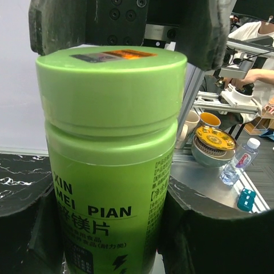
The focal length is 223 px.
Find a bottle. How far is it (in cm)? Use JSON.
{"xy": [112, 172], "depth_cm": 7.2}
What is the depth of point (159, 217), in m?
0.10
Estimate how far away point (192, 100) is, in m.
0.73
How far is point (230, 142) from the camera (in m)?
0.79
